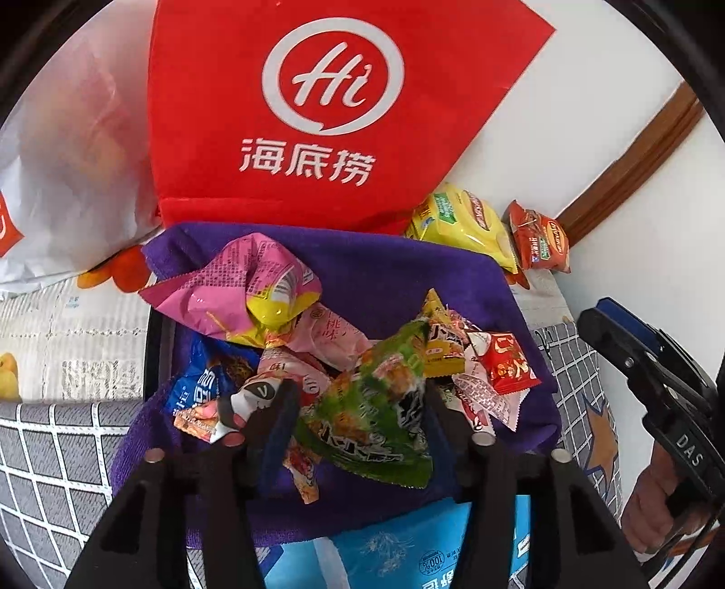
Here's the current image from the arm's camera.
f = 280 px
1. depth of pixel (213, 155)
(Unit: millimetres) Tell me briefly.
The camera is 146 mm from pixel (213, 155).
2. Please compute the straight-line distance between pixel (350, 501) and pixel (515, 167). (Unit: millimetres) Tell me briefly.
469 mm or so.
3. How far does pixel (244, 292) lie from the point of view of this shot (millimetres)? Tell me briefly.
Looks like 134 mm.
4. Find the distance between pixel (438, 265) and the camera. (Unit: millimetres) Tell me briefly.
I'd say 271 mm.
